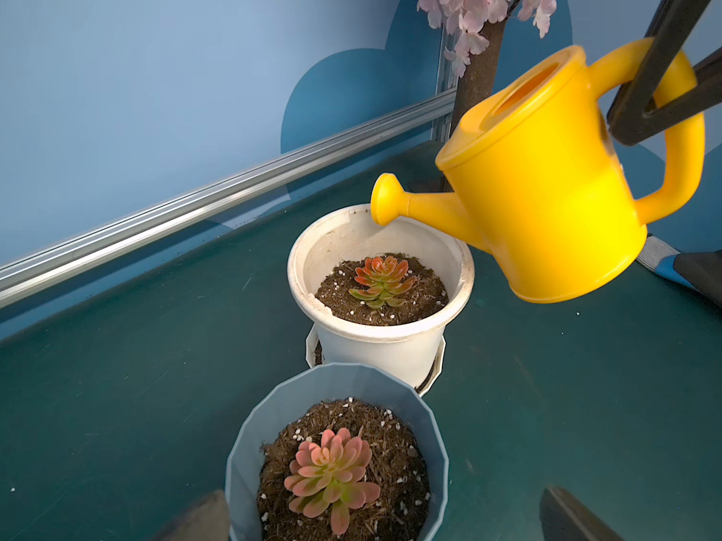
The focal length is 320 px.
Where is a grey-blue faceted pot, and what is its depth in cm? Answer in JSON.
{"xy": [248, 448], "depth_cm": 21.7}
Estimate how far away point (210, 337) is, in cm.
40.3
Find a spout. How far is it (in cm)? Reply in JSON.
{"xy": [387, 198], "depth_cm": 26.7}
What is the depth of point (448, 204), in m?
0.257
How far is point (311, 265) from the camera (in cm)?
30.9
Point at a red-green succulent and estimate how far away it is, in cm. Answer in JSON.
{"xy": [381, 281], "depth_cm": 30.9}
